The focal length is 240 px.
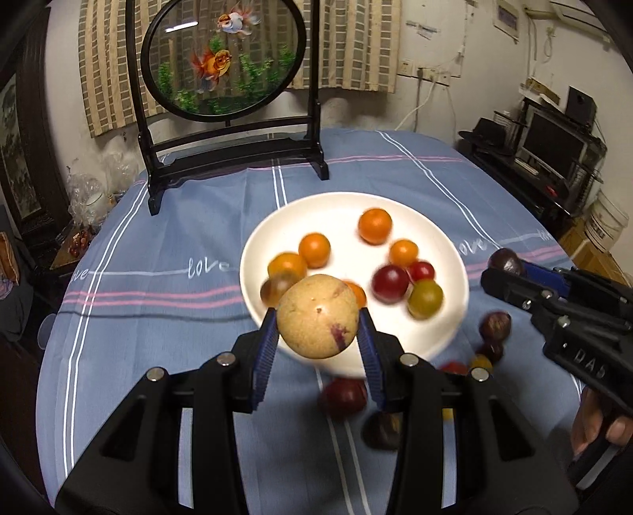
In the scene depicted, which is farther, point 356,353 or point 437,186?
point 437,186

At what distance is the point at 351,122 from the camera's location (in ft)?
3.429

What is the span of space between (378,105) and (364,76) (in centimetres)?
24.5

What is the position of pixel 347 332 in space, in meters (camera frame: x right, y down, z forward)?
(0.013, 0.035, 0.101)

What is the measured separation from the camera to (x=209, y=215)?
353 mm

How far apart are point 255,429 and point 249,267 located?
162 mm

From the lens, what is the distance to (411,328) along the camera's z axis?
227 mm

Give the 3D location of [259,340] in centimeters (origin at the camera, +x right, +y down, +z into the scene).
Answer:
(-2.3, 3.6, 9.1)

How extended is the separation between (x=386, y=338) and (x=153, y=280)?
29.3cm

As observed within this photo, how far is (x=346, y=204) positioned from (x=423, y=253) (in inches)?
5.06

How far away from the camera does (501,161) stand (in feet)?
2.783

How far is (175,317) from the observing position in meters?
0.229

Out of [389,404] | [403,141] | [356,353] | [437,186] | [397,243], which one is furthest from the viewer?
[403,141]

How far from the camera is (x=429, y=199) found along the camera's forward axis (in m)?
0.392

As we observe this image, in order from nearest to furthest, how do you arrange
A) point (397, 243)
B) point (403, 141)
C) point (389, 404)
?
1. point (389, 404)
2. point (397, 243)
3. point (403, 141)

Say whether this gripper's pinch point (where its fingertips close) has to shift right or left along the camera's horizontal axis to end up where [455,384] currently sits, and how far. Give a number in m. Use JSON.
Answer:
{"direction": "right", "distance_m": 0.050}

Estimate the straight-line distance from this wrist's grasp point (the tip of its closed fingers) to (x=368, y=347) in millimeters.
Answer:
45

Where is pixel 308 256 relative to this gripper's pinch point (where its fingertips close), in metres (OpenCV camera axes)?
(-0.009, -0.029, 0.134)

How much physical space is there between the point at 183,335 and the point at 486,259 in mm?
401

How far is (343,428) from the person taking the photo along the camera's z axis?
0.536 ft

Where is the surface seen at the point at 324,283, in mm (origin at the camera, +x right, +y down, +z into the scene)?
(4, 15, 109)

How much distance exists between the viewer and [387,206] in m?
0.335

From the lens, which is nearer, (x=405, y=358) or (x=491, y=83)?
(x=405, y=358)

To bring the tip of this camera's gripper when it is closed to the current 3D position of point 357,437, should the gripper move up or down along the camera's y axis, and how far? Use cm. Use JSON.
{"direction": "down", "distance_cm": 12.0}

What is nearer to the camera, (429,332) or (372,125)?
(429,332)

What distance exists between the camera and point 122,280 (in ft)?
0.831

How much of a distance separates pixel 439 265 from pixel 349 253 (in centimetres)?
11.6
